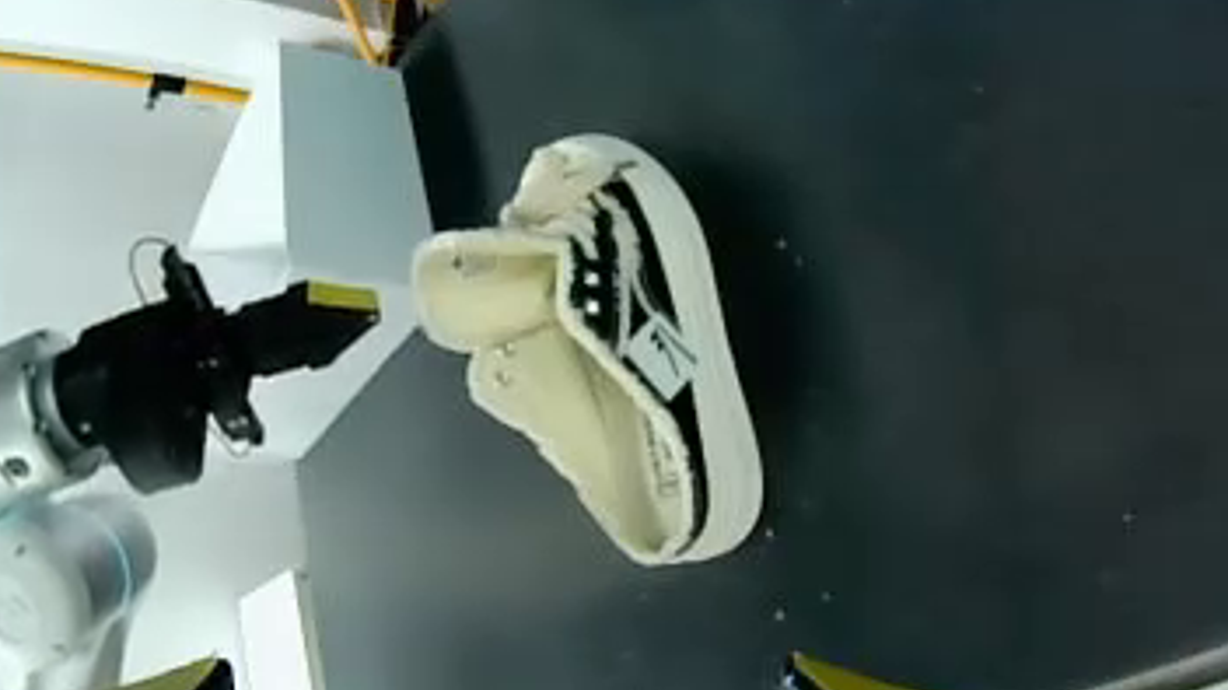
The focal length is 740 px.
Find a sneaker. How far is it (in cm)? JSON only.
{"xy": [582, 309], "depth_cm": 33.4}
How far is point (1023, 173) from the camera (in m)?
0.24
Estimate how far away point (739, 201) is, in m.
0.37
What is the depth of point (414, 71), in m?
0.70
